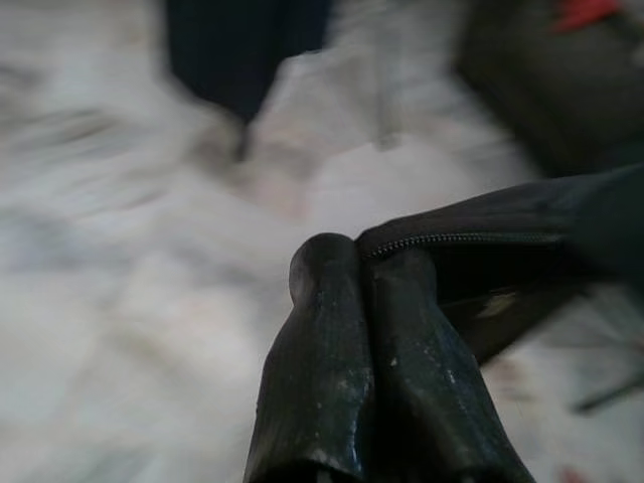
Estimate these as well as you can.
[request] Tell me the distance between the camera and the spot at (236, 265).
1. 53.1cm 2. 34.9cm 3. 22.9cm 4. 81.0cm
[reply] 4. 81.0cm
[request] Between the spot at (211, 179) and the spot at (613, 408), what's the distance?
1. 100.8cm 2. 59.8cm
[reply] 1. 100.8cm
[request] The spot at (254, 242) and the spot at (538, 373): distance?
1. 33.0cm 2. 66.8cm
[reply] 2. 66.8cm
